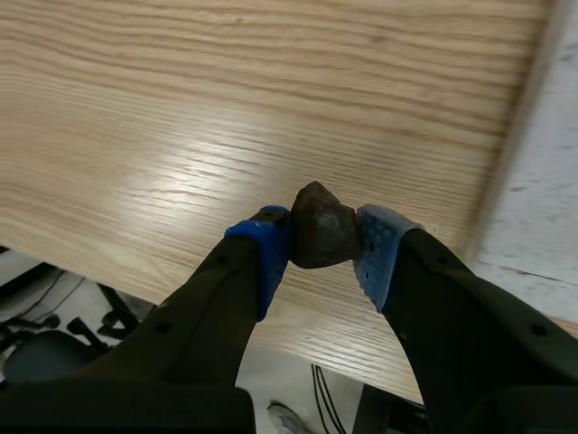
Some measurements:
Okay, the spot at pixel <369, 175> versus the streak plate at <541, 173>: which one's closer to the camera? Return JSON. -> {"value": "streak plate at <541, 173>"}
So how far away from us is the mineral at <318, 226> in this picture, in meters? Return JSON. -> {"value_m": 0.123}
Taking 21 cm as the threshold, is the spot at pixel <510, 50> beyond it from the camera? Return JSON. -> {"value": false}
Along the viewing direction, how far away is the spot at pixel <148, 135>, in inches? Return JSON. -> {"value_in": 5.9}
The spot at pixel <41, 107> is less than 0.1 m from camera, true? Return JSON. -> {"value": false}
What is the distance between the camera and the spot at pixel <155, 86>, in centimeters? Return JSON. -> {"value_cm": 13.7}
